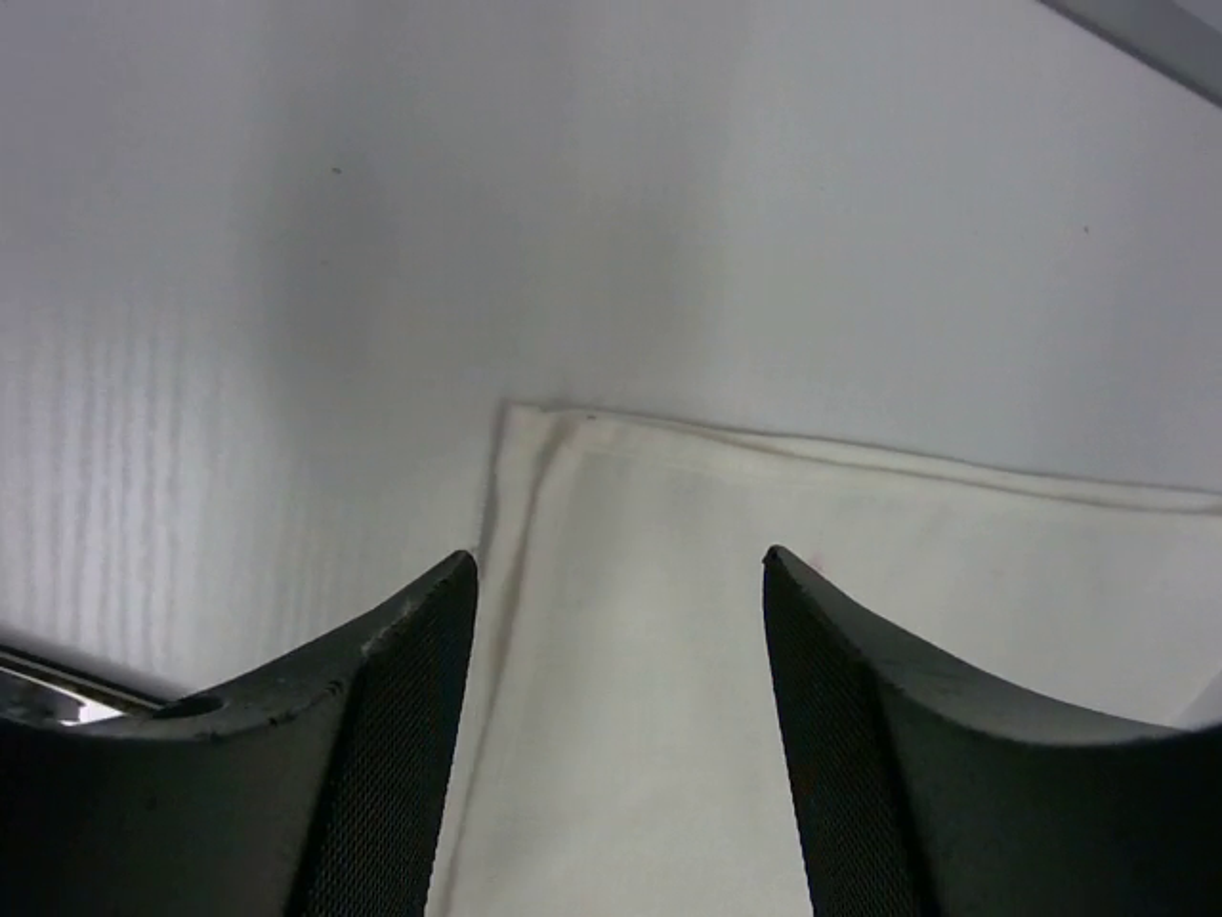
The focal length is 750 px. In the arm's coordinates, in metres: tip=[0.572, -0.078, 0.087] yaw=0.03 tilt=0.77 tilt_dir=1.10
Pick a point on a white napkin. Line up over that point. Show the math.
White napkin: at (621, 788)
Spot straight below the gripper: (508, 476)
Offset right in the image ≈ 0.036 m
Offset up in the image ≈ -0.118 m
Image right, in the arm's axes = (cos(yaw), sin(yaw)) = (cos(0.03), sin(0.03)) = (1.000, 0.030)
Image up, in the arm's axes = (-sin(yaw), cos(yaw)) = (-0.030, 1.000)
Move = offset right · image right + offset up · image up = 0.036 · (1.000, 0.030) + (-0.118) · (-0.030, 1.000) = (0.040, -0.117) m
New position = tip + move = (0.572, -0.078) + (0.040, -0.117) = (0.612, -0.195) m
Length of the move = √(0.040² + (-0.117)²) = 0.124 m
Lined up before the move (within 0.02 m)? 0.124 ≥ 0.02, so no
